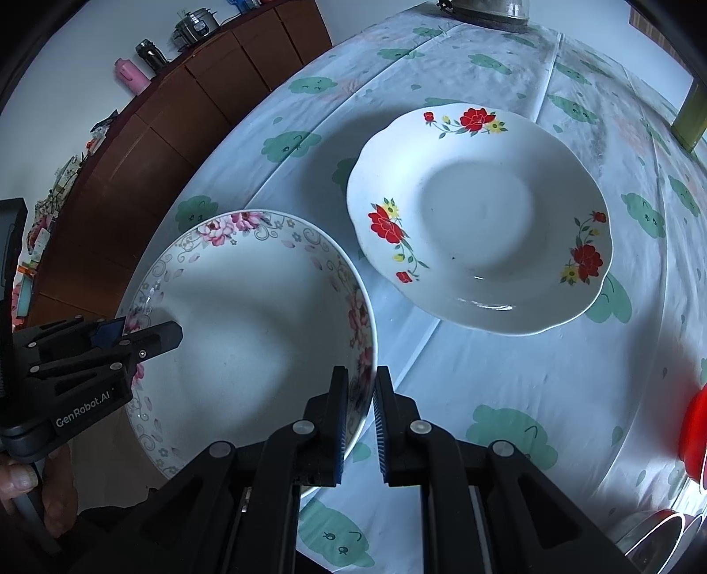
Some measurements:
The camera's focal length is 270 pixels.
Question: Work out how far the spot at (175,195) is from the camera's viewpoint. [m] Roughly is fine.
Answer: Around 1.40 m.

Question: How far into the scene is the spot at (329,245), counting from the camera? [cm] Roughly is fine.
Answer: Around 14 cm.

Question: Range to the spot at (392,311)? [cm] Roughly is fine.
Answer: Around 16 cm.

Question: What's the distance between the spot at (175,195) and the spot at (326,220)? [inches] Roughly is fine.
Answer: Around 71 in.

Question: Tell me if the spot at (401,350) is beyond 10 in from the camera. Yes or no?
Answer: No.

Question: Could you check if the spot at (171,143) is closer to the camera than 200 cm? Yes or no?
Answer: Yes.

